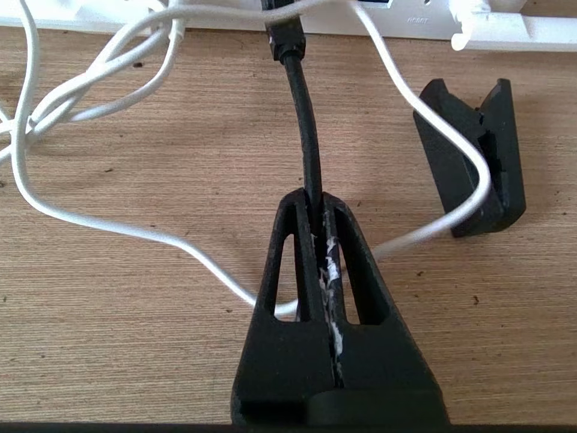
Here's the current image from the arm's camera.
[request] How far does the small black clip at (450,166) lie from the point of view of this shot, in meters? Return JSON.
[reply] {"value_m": 0.154}
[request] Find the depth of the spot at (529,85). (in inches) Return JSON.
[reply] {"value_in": 7.6}
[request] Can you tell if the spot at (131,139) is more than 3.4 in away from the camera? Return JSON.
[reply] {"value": true}
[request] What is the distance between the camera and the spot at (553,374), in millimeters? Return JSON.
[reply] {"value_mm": 142}
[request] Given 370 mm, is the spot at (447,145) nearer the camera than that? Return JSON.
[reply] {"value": true}
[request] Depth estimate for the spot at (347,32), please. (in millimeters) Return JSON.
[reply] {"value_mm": 188}
